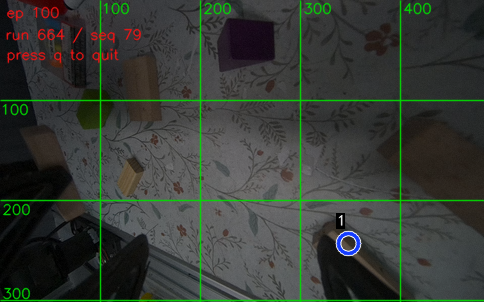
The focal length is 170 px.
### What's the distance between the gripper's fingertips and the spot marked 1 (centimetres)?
About 10.6cm

